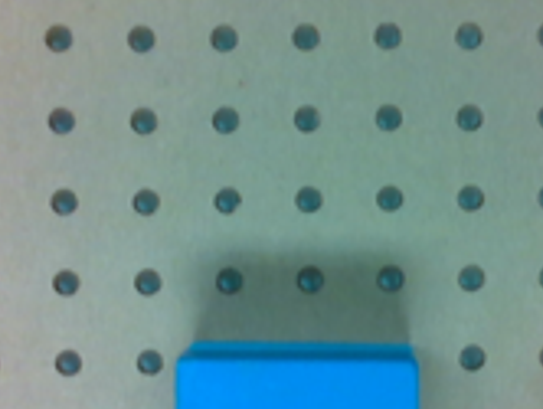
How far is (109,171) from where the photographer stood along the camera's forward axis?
1.021 feet

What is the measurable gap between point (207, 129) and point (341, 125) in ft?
0.134

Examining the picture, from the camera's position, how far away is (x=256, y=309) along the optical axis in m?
0.309

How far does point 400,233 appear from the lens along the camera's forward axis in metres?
0.305

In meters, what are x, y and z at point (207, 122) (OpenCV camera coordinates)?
(-0.019, -0.025, 0.308)

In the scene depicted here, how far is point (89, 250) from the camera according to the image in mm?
312

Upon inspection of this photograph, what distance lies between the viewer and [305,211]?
12.11 inches

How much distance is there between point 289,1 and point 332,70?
0.024 m

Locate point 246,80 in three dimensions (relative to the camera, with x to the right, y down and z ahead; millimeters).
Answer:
(-7, -38, 307)

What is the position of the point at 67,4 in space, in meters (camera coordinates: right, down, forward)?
(-0.061, -0.060, 0.311)

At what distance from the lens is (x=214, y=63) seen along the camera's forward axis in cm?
30.8

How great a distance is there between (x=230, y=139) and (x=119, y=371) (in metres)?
0.079

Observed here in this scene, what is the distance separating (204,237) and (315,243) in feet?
0.112

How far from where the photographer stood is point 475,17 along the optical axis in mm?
301

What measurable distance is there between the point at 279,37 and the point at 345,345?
95 mm

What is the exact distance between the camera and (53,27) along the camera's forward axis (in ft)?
1.024

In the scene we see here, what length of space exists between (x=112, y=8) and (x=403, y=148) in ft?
0.320

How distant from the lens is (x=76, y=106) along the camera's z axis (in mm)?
311
